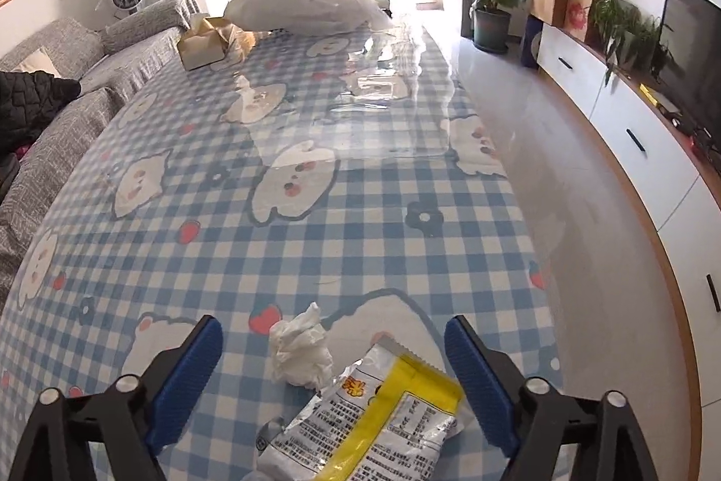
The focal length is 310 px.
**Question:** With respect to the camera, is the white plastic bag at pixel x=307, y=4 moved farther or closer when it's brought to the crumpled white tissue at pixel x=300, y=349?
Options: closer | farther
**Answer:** closer

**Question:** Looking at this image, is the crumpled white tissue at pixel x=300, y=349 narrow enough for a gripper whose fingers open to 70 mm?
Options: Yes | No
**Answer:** Yes

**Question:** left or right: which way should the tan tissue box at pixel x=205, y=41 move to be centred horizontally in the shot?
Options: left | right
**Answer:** right

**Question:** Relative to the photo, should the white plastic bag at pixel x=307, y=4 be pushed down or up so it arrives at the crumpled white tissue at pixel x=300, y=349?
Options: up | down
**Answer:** down

